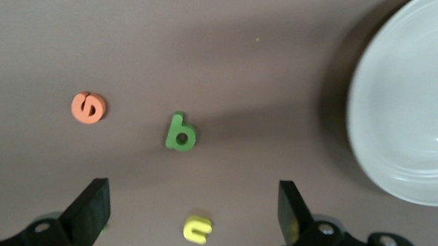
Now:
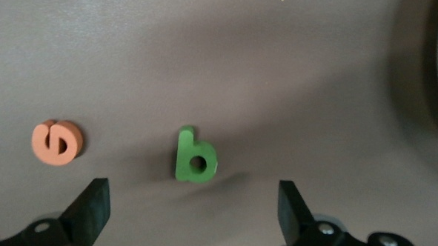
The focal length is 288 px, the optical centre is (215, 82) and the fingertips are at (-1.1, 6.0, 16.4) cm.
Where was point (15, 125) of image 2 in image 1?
[61, 90]
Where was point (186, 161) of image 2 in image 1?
[174, 135]
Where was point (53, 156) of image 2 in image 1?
[85, 117]
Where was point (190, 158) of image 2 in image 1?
[177, 134]
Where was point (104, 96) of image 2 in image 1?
[127, 80]
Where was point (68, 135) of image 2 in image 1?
[97, 104]
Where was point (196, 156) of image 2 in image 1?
[182, 133]
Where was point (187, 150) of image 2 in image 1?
[176, 127]
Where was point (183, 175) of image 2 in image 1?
[170, 144]
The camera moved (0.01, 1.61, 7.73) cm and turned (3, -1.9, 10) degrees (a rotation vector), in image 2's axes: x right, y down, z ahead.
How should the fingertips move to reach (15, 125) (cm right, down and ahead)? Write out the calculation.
In image 1: (61, 90)
Lens distortion: small
Corrected for the turn = (61, 90) rotated by (-3, 1.9, -10) degrees = (77, 130)
Parallax in x = 77 − 15 = 62 px
Pixels from centre = 77 − 215 = -138 px
Depth = (focal length × move right − pixels from centre × move ahead) ÷ parallax = (288 × 0.01 − (-138) × 7.73) ÷ 62 = (2.88 − (-1066.74)) ÷ 62 = 1069.62 ÷ 62 = 17.3 cm
Right of the camera ≈ -12.2 cm
Down from the camera ≈ 2.6 cm
From the fingertips = (right, down, depth) − fingertips = (-12.2, 2.6, 17.3) − (-1.1, 6.0, 16.4) = (-11.1, -3.4, 0.9) cm
Would closing now pinch that exact spot? no
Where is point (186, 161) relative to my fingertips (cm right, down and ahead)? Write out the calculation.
In image 1: (174, 135)
Lens distortion: small
Corrected for the turn = (174, 135) rotated by (-3, 1.9, -10) degrees = (194, 156)
Parallax in x = 194 − 186 = 8 px, too small to triangulate
Depth by eye ≈ 16.8 cm
Right of the camera = (x − centre x) × depth ÷ focal length = (186 − 215) × 16.8 ÷ 288 = -1.7 cm
Down from the camera = (y − centre y) × depth ÷ focal length = (161 − 82) × 16.8 ÷ 288 = 4.6 cm
From the fingertips = (right, down, depth) − fingertips = (-1.7, 4.6, 16.8) − (-1.1, 6.0, 16.4) = (-0.6, -1.4, 0.4) cm
Would closing now pinch that exact spot? maybe
